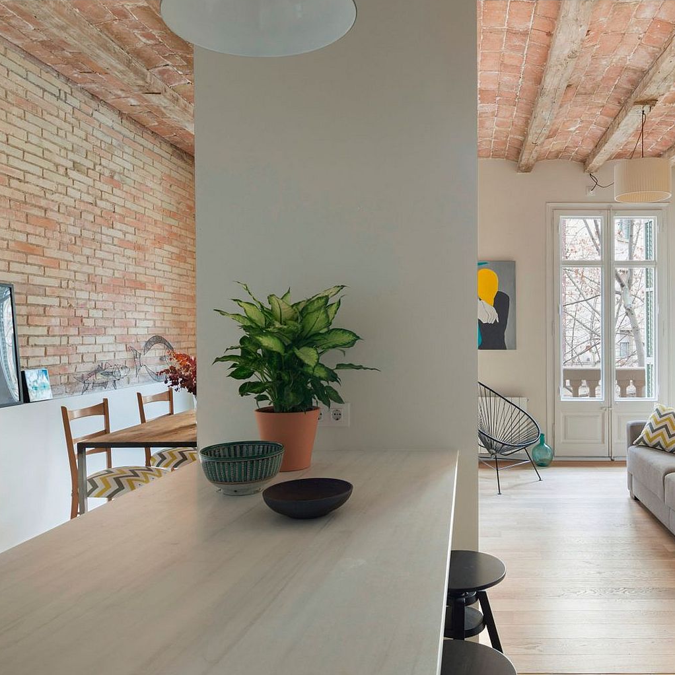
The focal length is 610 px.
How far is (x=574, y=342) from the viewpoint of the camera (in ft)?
22.0

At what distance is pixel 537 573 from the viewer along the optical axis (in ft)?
11.4

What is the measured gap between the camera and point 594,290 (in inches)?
265

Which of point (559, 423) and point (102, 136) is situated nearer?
point (102, 136)

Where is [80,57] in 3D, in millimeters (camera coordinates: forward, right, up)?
(3826, -1621, 1767)

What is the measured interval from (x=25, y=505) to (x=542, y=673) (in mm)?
2996

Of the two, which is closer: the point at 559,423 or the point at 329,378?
the point at 329,378

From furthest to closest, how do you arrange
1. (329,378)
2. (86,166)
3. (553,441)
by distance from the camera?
(553,441) → (86,166) → (329,378)

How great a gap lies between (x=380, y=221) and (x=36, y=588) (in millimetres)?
1616

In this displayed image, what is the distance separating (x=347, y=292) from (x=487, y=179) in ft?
16.6

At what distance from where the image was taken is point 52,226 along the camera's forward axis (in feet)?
13.1

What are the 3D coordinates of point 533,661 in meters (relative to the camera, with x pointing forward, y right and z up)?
(2.54, 0.82, -1.37)

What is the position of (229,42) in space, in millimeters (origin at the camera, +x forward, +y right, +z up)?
(1482, -263, 714)

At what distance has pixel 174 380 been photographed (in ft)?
12.1

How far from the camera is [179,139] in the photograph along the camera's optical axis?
5586 mm

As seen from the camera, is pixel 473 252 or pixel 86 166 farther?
pixel 86 166

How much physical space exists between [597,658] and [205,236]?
239cm

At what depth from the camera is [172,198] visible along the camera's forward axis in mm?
5764

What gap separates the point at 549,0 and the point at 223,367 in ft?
9.18

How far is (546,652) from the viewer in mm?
2620

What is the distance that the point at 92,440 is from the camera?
322cm

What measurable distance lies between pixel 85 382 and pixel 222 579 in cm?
366

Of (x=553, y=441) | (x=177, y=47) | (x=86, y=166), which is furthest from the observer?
(x=553, y=441)
